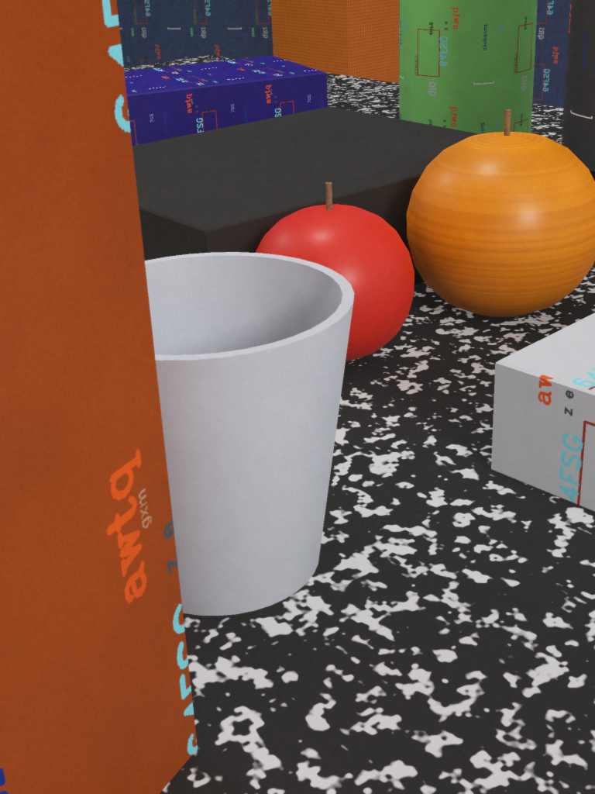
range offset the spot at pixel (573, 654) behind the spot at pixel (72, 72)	98 mm.
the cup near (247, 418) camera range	252 mm.
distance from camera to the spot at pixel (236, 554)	274 mm.
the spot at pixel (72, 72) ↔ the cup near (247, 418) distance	104 mm.
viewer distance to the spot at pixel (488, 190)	423 mm.
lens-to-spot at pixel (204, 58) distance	1204 mm.
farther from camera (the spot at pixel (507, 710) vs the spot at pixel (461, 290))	The spot at pixel (461, 290).
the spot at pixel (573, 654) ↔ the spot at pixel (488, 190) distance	214 mm.
